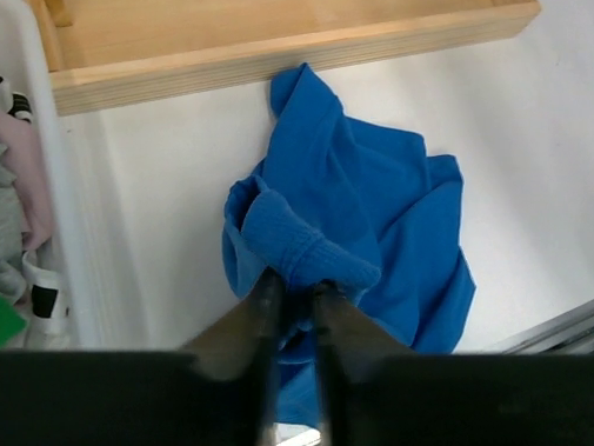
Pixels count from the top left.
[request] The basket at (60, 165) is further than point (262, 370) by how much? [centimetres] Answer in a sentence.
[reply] The basket at (60, 165) is farther by 25.4 cm.
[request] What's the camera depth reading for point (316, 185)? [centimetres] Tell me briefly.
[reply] Close to 46.5 cm.
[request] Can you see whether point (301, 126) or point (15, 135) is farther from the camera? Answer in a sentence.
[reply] It's point (301, 126).
